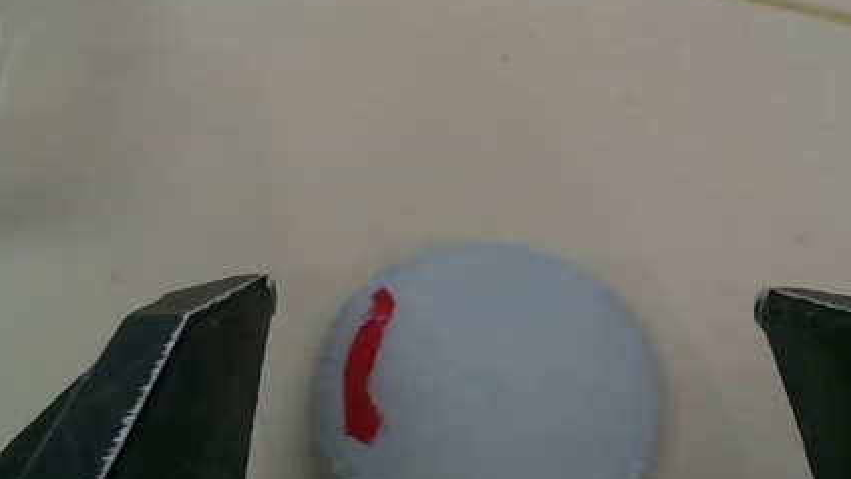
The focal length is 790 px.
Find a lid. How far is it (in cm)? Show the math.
Pixel: (489, 405)
Edges: (312, 412), (660, 412)
Apparent span = 660 - 312 = 348 px
Actual span: about 5.2 cm
Depth = focal length * actual span / apparent span = 790 * 5.2 / 348 = 11.8 cm
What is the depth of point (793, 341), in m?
0.095
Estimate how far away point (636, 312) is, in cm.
13.7
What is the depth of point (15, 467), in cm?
6.0
